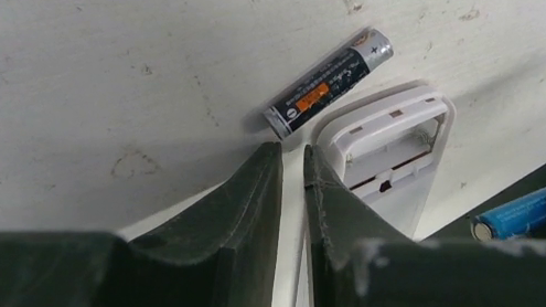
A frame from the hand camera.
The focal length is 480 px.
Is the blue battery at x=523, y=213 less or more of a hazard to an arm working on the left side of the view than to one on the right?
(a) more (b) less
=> b
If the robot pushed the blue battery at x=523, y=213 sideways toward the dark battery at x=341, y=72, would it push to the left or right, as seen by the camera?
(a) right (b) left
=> b
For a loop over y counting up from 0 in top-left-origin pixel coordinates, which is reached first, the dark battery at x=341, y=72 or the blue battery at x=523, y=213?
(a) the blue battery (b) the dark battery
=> b
